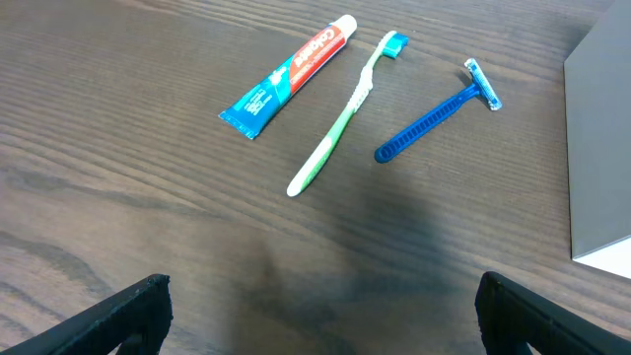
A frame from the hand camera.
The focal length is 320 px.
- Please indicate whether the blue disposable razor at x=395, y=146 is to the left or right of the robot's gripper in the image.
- Right.
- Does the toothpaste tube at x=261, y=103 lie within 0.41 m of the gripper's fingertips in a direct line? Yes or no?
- Yes.
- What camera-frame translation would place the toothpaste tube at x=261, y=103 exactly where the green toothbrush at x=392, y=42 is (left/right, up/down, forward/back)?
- Right 0.105 m, up 0.061 m, forward 0.038 m.
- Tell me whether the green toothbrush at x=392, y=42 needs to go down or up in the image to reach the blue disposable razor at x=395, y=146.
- Down.
